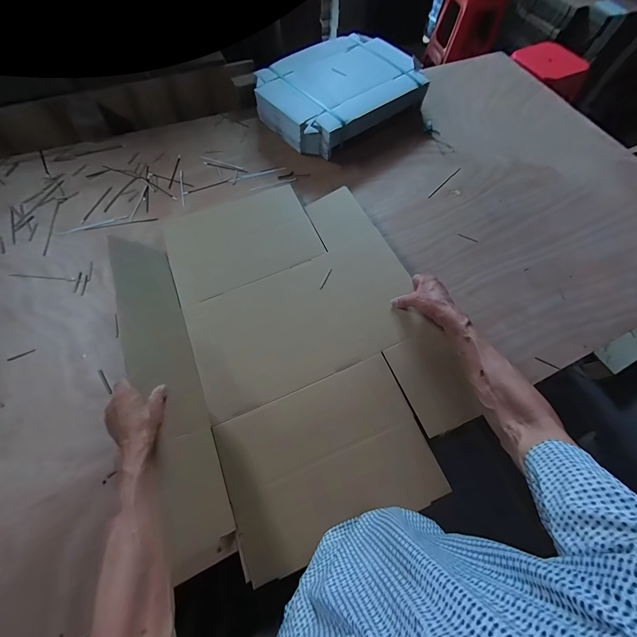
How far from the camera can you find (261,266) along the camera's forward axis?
74.9 cm

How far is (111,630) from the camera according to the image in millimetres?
271

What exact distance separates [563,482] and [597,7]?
2.180m

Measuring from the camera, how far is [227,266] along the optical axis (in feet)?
2.476

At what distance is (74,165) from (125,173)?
0.149m

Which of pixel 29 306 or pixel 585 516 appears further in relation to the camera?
pixel 29 306

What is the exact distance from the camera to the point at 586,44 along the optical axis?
1322mm

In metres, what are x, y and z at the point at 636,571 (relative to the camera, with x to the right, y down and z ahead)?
(0.221, 0.175, 0.195)

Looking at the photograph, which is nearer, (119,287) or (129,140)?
(119,287)

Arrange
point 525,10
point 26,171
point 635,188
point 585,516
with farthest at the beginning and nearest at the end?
point 525,10 → point 635,188 → point 26,171 → point 585,516

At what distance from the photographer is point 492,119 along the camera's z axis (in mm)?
1035

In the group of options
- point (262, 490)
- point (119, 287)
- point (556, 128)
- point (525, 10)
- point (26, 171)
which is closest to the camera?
point (262, 490)

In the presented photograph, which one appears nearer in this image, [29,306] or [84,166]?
[29,306]

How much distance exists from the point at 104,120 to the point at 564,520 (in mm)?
1356

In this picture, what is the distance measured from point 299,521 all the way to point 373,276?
51.3 cm

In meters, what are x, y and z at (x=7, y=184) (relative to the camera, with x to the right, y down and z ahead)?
(-0.861, -0.370, 0.777)

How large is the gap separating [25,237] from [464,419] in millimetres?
1119

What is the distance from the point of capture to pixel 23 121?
827 millimetres

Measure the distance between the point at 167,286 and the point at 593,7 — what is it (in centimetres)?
222.5

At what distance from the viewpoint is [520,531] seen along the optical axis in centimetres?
44.1

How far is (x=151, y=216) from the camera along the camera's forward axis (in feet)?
2.562

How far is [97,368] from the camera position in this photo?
24.23 inches

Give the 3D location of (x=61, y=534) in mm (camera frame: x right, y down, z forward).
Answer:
(-456, 384, 498)
